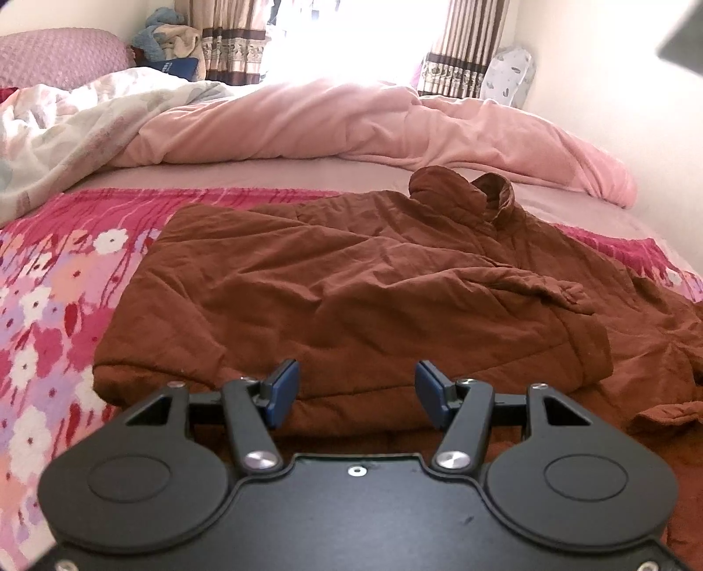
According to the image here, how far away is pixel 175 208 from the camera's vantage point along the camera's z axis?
1.217 feet

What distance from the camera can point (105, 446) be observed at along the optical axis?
0.051 m

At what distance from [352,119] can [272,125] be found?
16.1cm

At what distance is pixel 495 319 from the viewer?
217 mm

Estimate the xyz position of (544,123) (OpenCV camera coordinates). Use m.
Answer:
(0.526, -0.459, 0.740)

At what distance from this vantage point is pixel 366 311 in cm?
20.3

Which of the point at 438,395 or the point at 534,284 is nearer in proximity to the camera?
the point at 438,395

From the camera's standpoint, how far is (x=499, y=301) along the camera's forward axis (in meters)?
0.223

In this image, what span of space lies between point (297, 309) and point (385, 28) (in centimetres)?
291.5

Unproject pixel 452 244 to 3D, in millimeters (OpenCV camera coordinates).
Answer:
(94, -40, 319)

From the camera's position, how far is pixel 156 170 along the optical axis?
1.695 ft

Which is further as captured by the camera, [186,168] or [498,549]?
[186,168]

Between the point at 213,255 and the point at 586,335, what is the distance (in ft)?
0.965

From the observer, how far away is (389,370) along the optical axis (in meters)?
0.184

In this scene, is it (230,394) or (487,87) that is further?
(487,87)

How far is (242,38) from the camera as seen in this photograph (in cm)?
154.3

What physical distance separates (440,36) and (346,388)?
8.194 ft

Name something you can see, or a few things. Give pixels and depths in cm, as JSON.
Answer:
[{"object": "brown jacket", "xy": [352, 286], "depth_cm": 21.0}, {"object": "bed", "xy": [273, 176], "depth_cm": 53.3}]
